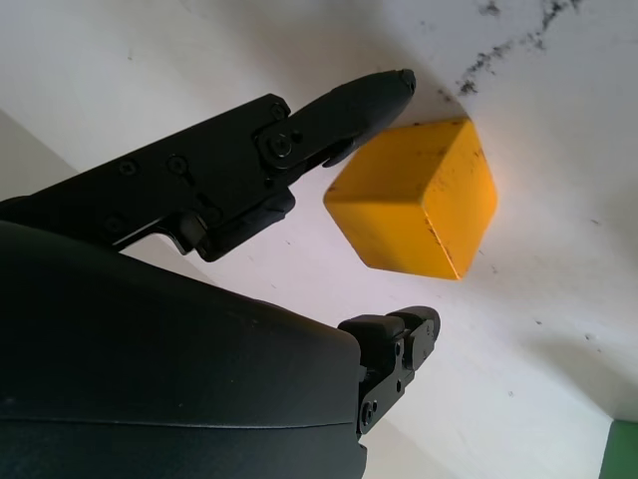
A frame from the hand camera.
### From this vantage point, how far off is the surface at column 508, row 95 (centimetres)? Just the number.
13.6

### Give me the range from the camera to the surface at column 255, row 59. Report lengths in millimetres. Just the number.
194

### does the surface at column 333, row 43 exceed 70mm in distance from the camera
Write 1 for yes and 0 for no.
1

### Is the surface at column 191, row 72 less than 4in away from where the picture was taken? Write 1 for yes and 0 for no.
0

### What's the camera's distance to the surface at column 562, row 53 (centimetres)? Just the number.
11.8

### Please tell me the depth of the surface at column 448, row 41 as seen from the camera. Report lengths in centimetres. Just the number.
13.5

